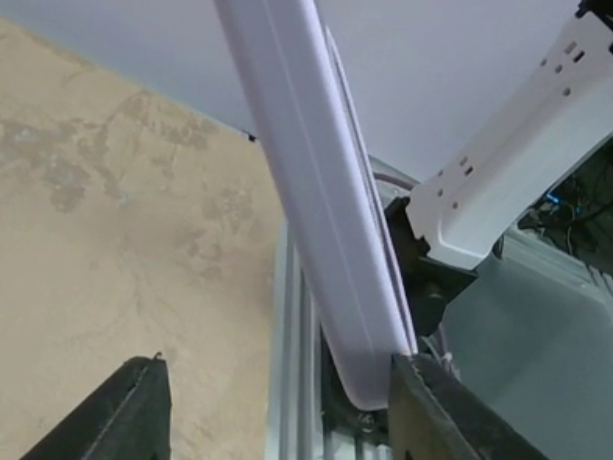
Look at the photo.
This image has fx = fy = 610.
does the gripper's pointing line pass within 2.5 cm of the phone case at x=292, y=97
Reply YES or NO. NO
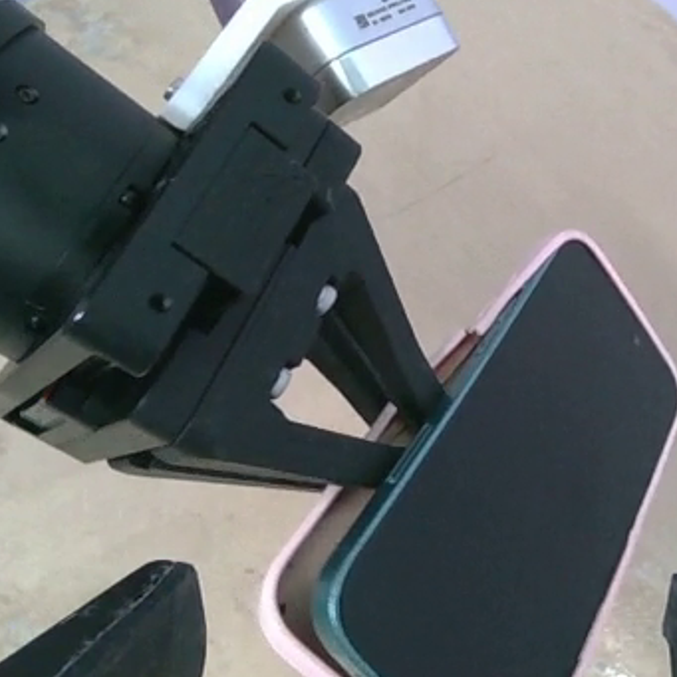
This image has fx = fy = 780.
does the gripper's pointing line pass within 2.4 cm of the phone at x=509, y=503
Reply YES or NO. NO
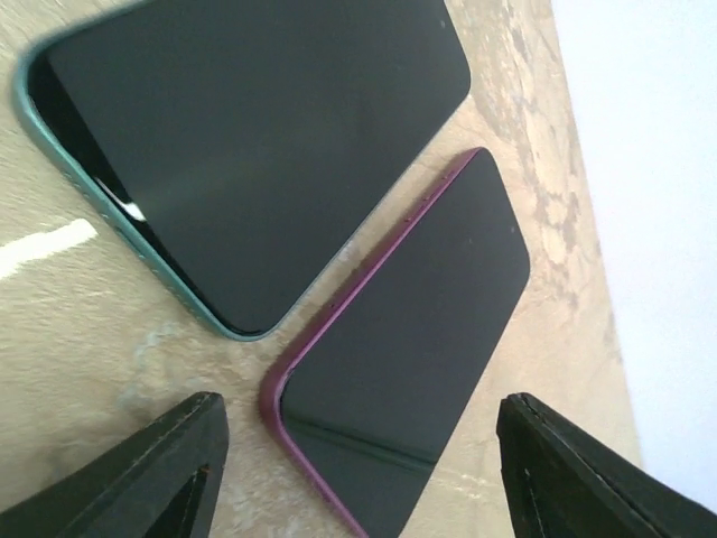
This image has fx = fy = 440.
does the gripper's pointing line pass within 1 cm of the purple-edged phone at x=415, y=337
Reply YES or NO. NO
